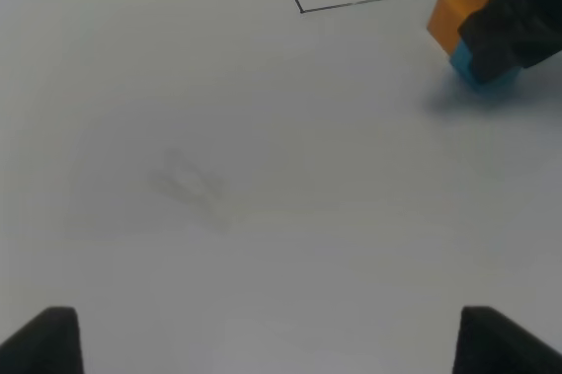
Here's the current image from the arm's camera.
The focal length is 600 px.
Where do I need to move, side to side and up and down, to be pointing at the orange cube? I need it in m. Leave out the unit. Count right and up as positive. (0.157, 0.017)
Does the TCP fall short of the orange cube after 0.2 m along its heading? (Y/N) Y
